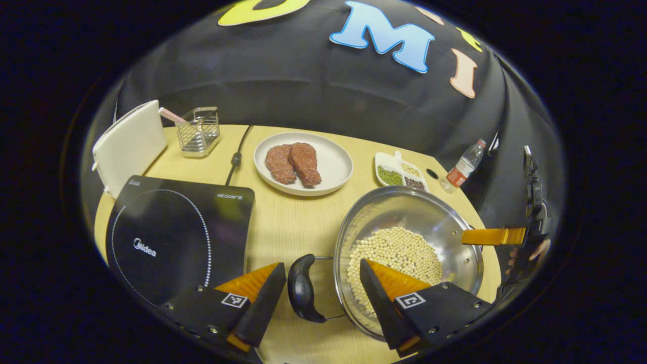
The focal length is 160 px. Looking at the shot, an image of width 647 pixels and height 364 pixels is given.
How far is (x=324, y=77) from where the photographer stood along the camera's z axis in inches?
16.34

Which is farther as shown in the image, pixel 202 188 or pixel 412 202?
pixel 412 202

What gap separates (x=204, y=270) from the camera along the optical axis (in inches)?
4.65

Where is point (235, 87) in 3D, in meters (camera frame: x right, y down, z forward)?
(-0.289, -0.369, 0.383)

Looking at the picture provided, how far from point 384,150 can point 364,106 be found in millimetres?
204

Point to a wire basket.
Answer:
[199, 131]

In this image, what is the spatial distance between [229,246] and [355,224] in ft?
0.54

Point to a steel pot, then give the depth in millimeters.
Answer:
(404,210), 264 millimeters

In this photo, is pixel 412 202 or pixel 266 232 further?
pixel 412 202

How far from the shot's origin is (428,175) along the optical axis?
0.52m

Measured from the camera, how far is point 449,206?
0.24 meters

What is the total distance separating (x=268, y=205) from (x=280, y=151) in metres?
0.16

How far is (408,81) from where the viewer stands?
424 millimetres

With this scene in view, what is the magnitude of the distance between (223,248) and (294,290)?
0.10 metres

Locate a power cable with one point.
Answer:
(237, 156)

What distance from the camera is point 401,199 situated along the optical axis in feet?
0.83

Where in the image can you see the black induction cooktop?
(172, 237)

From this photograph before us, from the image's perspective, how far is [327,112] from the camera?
1.716ft

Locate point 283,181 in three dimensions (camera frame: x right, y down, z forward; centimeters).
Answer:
(-7.5, -0.8, 30.3)

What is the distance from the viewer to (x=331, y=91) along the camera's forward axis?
459 mm

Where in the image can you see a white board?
(129, 144)

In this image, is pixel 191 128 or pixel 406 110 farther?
pixel 406 110
